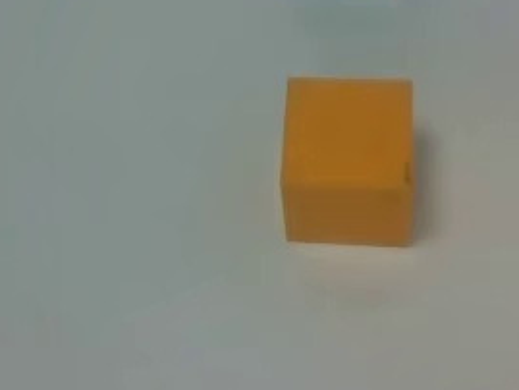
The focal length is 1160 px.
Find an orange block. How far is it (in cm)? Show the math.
Pixel: (348, 141)
Endpoints: (346, 243), (350, 81)
Apparent size = √((350 − 346)² + (243 − 81)²) = 162 px
True size ≈ 5.1 cm
Distance = focal length × true size ÷ apparent size = 1160 × 5.1 ÷ 162 = 36.5 cm
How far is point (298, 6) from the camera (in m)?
0.43
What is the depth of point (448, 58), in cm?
40.6
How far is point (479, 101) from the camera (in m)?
0.39
